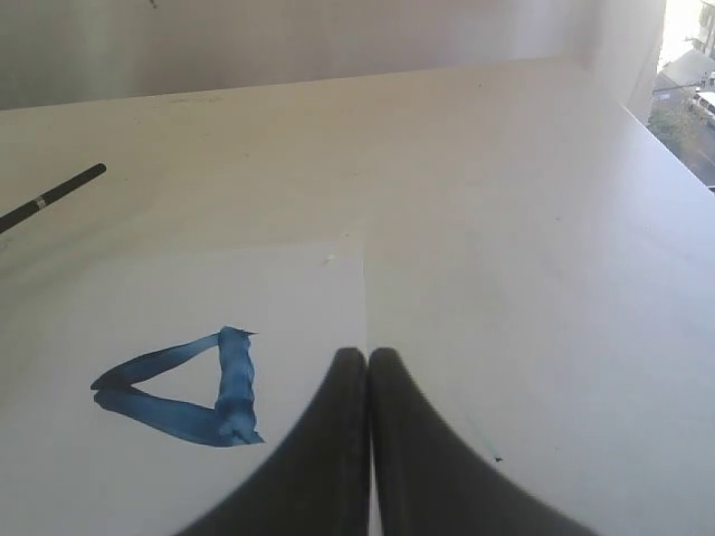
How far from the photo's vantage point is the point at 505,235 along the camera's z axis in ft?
1.379

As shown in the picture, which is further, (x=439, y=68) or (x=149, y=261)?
(x=439, y=68)

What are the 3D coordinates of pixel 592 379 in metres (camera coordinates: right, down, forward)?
(0.131, 0.075, 0.308)

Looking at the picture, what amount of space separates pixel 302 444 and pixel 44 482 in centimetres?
26.8

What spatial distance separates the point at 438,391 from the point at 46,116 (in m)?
0.628

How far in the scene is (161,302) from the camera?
1.276 ft

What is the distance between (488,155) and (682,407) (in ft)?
0.955

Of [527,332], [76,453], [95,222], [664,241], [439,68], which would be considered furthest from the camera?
[439,68]

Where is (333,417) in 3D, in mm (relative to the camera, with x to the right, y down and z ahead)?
(-4, 28, 88)

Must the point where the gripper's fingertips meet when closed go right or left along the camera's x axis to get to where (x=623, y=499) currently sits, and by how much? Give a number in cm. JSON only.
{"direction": "right", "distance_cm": 12.1}

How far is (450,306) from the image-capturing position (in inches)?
14.29

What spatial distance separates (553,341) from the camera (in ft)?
1.091

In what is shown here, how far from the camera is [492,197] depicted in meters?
0.464

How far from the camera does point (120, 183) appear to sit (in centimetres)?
53.6

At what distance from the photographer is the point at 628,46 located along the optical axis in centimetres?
75.6

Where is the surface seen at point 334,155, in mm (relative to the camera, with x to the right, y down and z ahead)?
(-22, -88, 548)

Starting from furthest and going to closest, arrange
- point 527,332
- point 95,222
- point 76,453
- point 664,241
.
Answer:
point 95,222 → point 664,241 → point 527,332 → point 76,453

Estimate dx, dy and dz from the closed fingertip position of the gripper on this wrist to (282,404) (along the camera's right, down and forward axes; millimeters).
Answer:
(-43, 57, 190)

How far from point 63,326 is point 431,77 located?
0.512m

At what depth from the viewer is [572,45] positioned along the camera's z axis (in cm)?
75.3

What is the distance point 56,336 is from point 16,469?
0.325 ft

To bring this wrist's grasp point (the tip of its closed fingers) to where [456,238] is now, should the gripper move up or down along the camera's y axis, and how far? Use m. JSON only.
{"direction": "up", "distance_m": 0.038}

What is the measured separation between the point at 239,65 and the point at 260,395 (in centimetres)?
56.8

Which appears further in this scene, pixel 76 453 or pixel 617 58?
pixel 617 58

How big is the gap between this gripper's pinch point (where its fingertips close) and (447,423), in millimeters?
189

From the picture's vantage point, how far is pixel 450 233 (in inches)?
16.81

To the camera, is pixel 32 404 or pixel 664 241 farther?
pixel 664 241
